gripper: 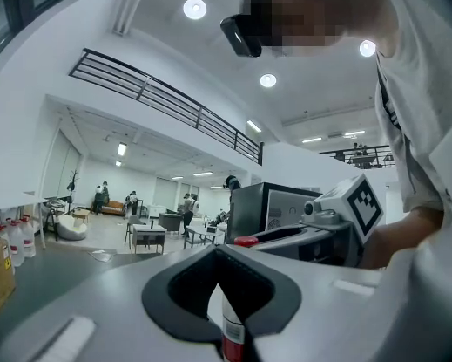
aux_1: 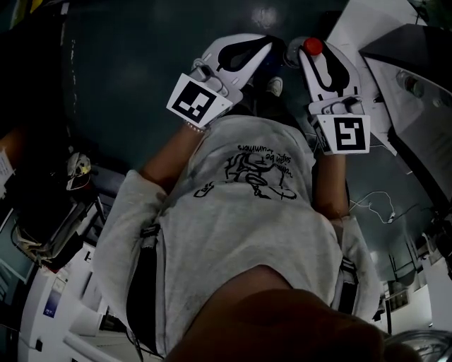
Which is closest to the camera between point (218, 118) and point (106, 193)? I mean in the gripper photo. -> point (218, 118)
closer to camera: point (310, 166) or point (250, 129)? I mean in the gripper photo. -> point (310, 166)
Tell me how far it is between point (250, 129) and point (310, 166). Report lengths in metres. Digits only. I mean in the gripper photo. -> 3.68
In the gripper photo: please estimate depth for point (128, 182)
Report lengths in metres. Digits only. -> 5.64
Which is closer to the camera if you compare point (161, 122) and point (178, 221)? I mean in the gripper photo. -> point (161, 122)
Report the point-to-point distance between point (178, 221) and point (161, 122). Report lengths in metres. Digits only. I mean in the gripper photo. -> 4.05
